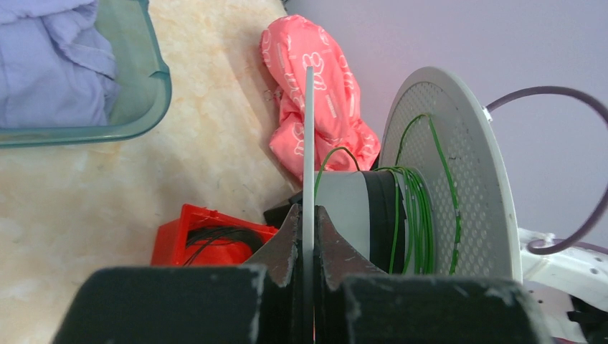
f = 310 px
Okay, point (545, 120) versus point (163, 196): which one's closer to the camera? Point (163, 196)
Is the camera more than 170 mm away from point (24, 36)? Yes
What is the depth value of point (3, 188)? 280 mm
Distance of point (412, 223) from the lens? 155 mm
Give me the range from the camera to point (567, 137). 640 mm
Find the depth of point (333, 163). 556 mm
